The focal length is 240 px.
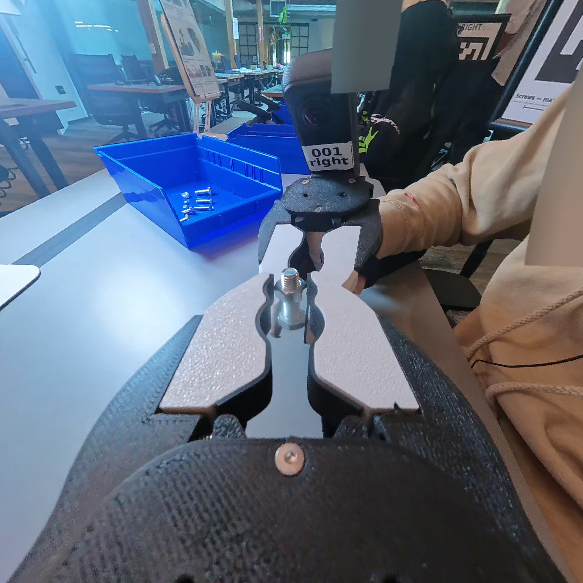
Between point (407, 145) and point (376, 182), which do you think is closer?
point (376, 182)

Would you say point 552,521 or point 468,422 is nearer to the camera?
point 468,422

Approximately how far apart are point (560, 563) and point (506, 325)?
160mm

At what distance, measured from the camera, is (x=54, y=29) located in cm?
381.9

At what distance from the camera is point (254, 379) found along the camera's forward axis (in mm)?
70

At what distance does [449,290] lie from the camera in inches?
17.82

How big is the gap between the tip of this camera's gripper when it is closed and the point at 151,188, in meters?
0.314

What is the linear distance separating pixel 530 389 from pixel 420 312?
13.0 cm

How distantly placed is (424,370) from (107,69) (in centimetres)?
422.5

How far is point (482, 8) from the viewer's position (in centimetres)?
422.9

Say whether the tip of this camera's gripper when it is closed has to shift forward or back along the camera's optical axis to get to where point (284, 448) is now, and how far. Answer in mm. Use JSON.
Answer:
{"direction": "back", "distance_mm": 93}

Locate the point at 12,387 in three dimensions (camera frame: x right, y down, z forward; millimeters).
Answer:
(-258, 89, 226)

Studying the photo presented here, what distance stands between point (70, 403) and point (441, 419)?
28.9cm

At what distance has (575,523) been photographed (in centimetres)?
16.9

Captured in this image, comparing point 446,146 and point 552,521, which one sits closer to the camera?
point 552,521

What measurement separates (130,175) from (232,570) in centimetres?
49.2

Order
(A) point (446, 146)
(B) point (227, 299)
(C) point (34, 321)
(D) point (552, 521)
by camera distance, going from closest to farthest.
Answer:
(B) point (227, 299)
(D) point (552, 521)
(C) point (34, 321)
(A) point (446, 146)

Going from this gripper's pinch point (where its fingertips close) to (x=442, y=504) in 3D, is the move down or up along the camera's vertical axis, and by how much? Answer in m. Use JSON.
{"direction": "down", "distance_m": 0.047}

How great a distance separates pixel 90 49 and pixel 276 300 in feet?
21.665

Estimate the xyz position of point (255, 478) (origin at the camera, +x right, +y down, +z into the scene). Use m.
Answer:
(-0.007, 0.036, 0.047)

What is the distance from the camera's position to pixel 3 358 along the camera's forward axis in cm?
24.8

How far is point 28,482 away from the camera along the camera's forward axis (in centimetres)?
17.6

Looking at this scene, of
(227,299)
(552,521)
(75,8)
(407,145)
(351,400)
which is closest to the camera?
(351,400)

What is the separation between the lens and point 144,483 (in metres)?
0.046

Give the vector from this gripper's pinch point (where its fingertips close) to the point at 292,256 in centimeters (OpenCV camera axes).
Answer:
(0.1, -1.7, 3.6)

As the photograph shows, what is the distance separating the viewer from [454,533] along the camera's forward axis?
4.1cm

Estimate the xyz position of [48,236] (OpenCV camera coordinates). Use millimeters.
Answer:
(-414, -93, 417)
